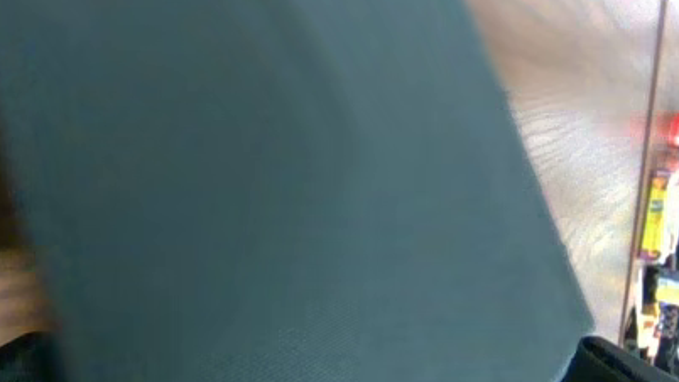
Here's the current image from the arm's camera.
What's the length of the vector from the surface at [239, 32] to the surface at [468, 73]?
approx. 16 centimetres
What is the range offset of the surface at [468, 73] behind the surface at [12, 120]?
approx. 18 centimetres
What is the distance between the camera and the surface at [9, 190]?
approx. 11 centimetres
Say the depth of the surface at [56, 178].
approx. 11 centimetres
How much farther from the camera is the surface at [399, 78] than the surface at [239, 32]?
approx. 7 centimetres
